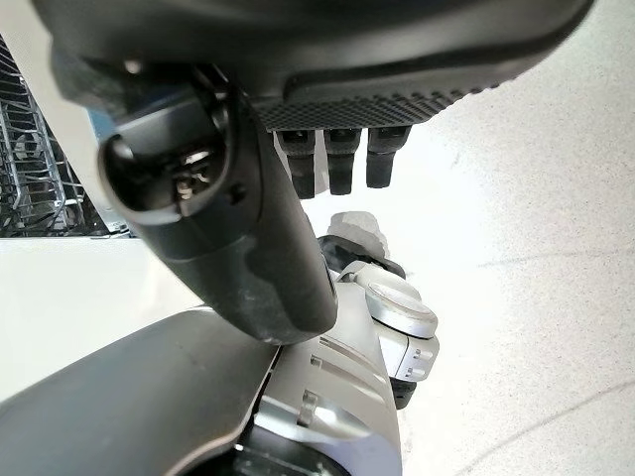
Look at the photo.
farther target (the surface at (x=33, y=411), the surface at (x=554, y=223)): surface at (x=554, y=223)
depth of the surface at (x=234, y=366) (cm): 10.1
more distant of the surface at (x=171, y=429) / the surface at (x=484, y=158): surface at (x=484, y=158)
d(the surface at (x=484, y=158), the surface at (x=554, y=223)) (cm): 16.9
